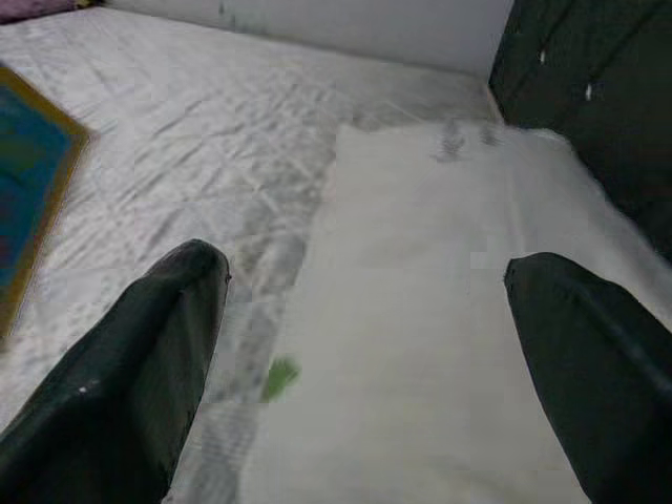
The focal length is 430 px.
**Can you tell how far the white pillow at [441, 316] is from the camera? In meters, please. Digits only.**
0.265

**Find the depth of point [229, 174]. In meters, please. Digits only.**
0.660

**From this vantage point, how far off is point [408, 467]? In meters, please. Digits only.**
0.211

**Could you estimate how far point [281, 309] is from the camera? In meters, please. Digits only.**
0.462

**Which of point [510, 289] and point [459, 396] is the camera farther from?**
point [459, 396]

**Compute the norm of the vector from point [459, 396] to point [229, 174]. In meters, please. Digits only.**
0.525

**Which is nearest the camera out of point [382, 453] and point [584, 474]?**
point [584, 474]

